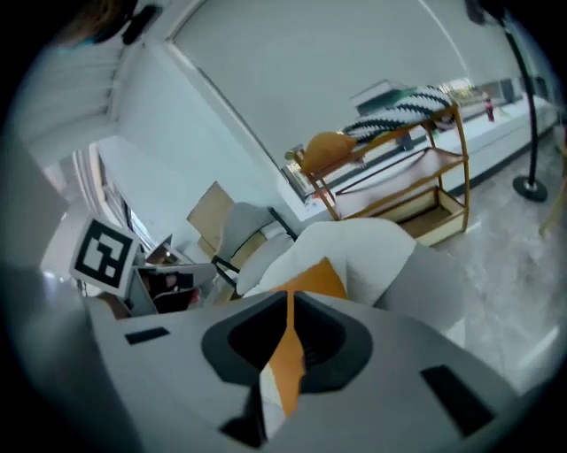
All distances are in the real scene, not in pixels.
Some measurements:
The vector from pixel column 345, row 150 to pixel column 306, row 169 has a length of 131mm.
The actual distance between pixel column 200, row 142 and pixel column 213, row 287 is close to 1433mm.
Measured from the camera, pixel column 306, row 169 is 411mm away.
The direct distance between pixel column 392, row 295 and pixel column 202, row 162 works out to 1290mm.
